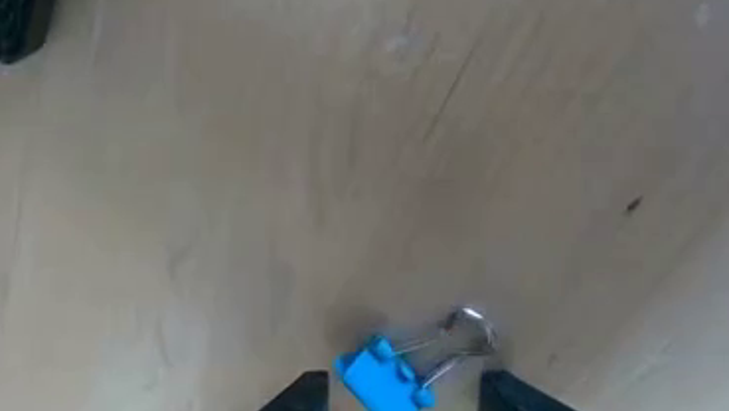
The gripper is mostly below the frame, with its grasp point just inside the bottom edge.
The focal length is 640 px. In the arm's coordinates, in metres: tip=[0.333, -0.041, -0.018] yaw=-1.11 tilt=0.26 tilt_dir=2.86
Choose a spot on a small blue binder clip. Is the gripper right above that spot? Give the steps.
Small blue binder clip: at (386, 386)
Where the gripper would land: (392, 398)
Error right in the image ≈ 0.000 m
Error up in the image ≈ 0.008 m
Image right, in the arm's axes = (cos(yaw), sin(yaw)) = (cos(-1.11), sin(-1.11)) = (0.445, -0.896)
Image up, in the arm's axes = (-sin(yaw), cos(yaw)) = (0.896, 0.445)
Move = error right × image right + error up × image up = 0.000 × (0.445, -0.896) + 0.008 × (0.896, 0.445) = (0.007, 0.004) m
New position = tip + move = (0.333, -0.041) + (0.007, 0.004) = (0.340, -0.037) m
Length of the move = √(0.007² + 0.004²) = 0.008 m
Lined up (within 0.02 m)? 0.008 < 0.02, so yes
